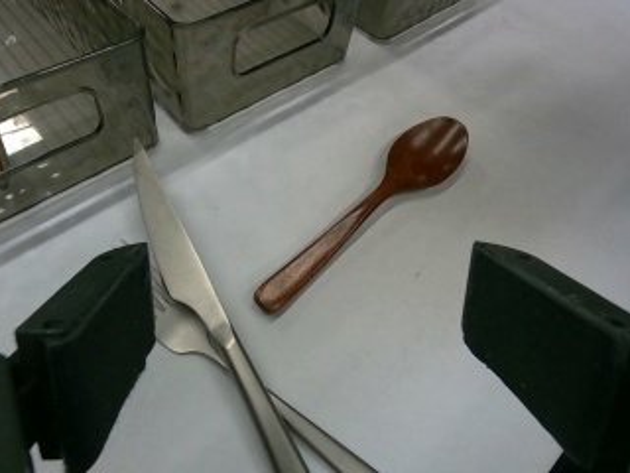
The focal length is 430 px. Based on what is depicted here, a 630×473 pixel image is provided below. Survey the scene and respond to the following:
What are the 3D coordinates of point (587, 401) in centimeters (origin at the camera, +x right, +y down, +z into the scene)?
(4.1, 2.5, 6.9)

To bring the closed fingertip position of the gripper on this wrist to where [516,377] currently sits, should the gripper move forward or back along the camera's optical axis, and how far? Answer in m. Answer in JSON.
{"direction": "back", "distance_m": 0.030}

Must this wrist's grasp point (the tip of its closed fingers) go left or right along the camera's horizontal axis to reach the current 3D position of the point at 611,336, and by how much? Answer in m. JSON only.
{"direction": "right", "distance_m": 0.043}

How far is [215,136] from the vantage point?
0.899ft

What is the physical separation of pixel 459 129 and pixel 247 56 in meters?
0.158

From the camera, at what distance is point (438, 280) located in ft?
0.805

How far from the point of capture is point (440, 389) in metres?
0.213

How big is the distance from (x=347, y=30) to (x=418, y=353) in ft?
0.754

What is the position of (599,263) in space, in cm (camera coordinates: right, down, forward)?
(17.0, 1.6, 27.2)

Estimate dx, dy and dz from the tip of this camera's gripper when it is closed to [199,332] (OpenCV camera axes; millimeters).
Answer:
(-55, 39, 90)

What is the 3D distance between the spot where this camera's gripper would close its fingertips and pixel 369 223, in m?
0.149

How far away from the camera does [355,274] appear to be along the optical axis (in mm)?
238

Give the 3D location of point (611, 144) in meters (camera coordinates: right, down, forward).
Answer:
(0.218, -0.068, 0.335)

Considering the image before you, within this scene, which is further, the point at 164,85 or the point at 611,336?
the point at 164,85

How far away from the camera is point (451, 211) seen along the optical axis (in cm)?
27.4

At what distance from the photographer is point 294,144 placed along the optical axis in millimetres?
282

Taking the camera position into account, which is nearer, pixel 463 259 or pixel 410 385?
pixel 410 385

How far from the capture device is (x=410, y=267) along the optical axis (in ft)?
0.810

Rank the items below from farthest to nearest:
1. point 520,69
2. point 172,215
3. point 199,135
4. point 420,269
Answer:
point 520,69 → point 199,135 → point 420,269 → point 172,215

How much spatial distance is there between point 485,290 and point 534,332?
1.4 cm

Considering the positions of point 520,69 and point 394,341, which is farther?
point 520,69

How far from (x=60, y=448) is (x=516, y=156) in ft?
1.046

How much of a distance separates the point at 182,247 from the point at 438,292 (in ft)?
0.458

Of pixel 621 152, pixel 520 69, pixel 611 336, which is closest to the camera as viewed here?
pixel 611 336

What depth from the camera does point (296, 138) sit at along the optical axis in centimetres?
28.5

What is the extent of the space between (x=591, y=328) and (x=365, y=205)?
0.614 ft

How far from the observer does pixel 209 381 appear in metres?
0.194
